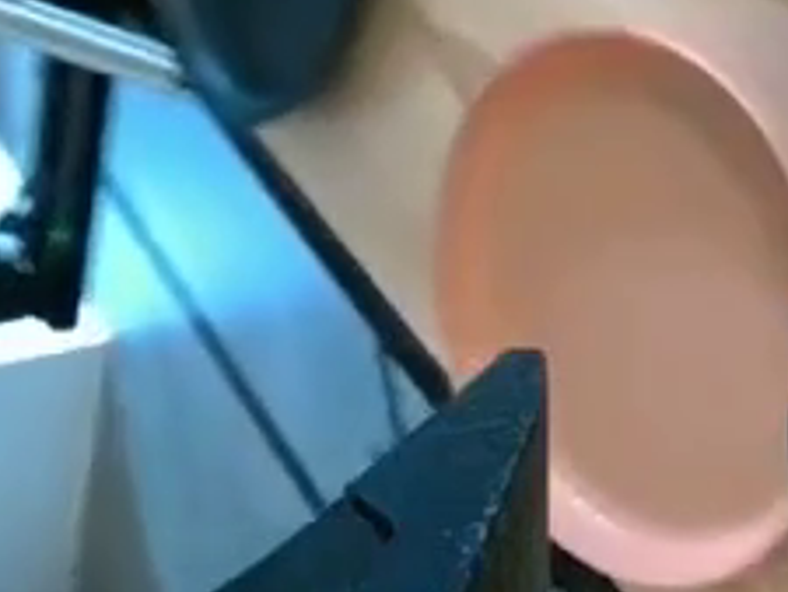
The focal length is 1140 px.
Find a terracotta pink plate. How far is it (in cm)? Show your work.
Pixel: (628, 229)
Opposite edges: (505, 72), (782, 539)
Span in pixels = √((782 - 505)² + (539 - 72)²) = 543 px
Real span ≈ 18.4 cm
Distance = focal length × real span / span in pixels = 1140 × 18.4 / 543 = 38.6 cm
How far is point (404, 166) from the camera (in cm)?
49.1
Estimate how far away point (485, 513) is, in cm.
7.0
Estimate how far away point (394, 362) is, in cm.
51.5
